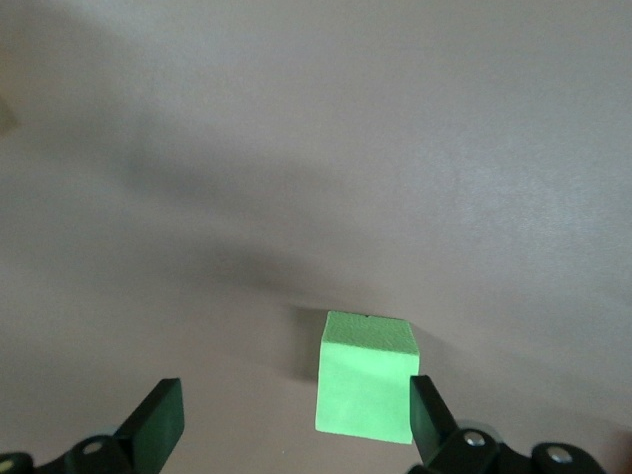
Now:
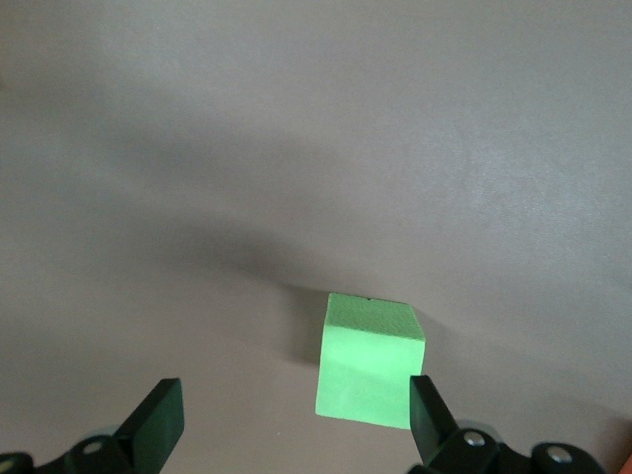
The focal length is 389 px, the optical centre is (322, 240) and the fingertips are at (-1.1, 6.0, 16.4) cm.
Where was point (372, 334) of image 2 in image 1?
[368, 350]
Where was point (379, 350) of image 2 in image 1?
[375, 365]
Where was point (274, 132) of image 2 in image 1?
[271, 158]
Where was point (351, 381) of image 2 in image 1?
[350, 396]
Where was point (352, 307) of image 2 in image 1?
[349, 324]
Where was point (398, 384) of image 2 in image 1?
[396, 398]
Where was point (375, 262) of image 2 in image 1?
[372, 280]
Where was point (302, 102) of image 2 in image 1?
[296, 130]
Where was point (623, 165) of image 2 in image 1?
[608, 179]
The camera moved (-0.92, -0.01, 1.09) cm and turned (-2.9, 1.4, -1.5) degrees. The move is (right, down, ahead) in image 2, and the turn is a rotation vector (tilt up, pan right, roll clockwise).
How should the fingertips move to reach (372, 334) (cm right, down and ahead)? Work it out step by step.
In image 1: (368, 350)
Lens distortion: small
Corrected for the turn = (368, 350) rotated by (2.9, -1.4, 1.5) degrees = (355, 330)
Disparity in x = 355 − 372 = -17 px
Pixels from centre = 355 − 322 = 33 px
Depth = (focal length × move right − pixels from centre × move ahead) / disparity = (389 × (-0.92) − 33 × 1.09) / (-17) = (-357.88 − 35.97) / (-17) = -393.85 / (-17) = 23.2 cm
Right of the camera = (x − centre x) × depth / focal length = (372 − 322) × 23.2 / 389 = 3.0 cm
Down from the camera = (y − centre y) × depth / focal length = (334 − 240) × 23.2 / 389 = 5.6 cm
Offset = (right, down, depth) − fingertips = (3.0, 5.6, 23.2) − (-1.1, 6.0, 16.4) = (4.1, -0.4, 6.8) cm
Would the fingertips close on that exact spot? no
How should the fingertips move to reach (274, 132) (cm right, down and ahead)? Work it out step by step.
In image 1: (271, 158)
Lens distortion: small
Corrected for the turn = (271, 158) rotated by (2.9, -1.4, 1.5) degrees = (263, 135)
Disparity in x = 263 − 274 = -11 px
Pixels from centre = 263 − 322 = -59 px
Depth = (focal length × move right − pixels from centre × move ahead) / disparity = (389 × (-0.92) − (-59) × 1.09) / (-11) = (-357.88 − (-64.31)) / (-11) = -293.57 / (-11) = 26.7 cm
Right of the camera = (x − centre x) × depth / focal length = (274 − 322) × 26.7 / 389 = -3.3 cm
Down from the camera = (y − centre y) × depth / focal length = (132 − 240) × 26.7 / 389 = -7.4 cm
Offset = (right, down, depth) − fingertips = (-3.3, -7.4, 26.7) − (-1.1, 6.0, 16.4) = (-2.2, -13.4, 10.3) cm
Would the fingertips close on that exact spot? no
